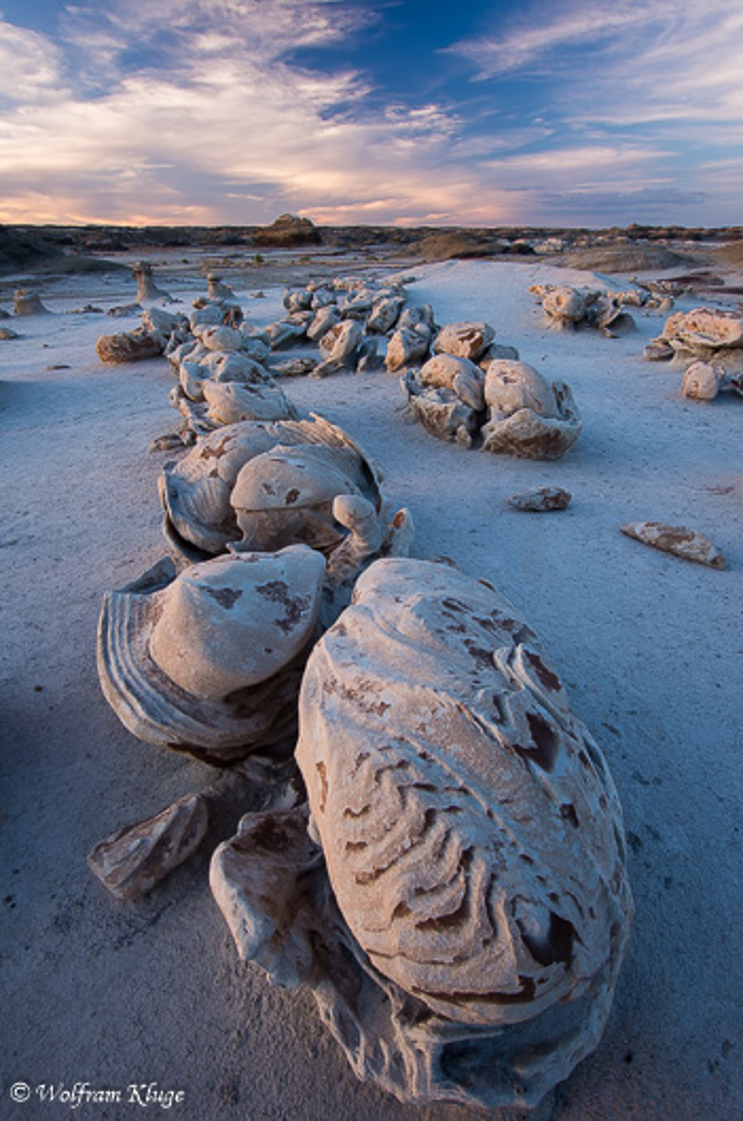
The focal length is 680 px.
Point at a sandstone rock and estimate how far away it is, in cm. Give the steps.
Pixel: (441, 849)
Edges: (407, 561), (470, 1103)
Size in pixels = √((470 − 407)² + (1103 − 561)²) = 546 px
Real size ≈ 80.0 cm
Depth = focal length × real size / size in pixels = 680 × 80.0 / 546 = 99.6 cm
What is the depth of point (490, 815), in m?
0.960
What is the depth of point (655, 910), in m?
1.263
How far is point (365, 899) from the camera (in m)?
0.971
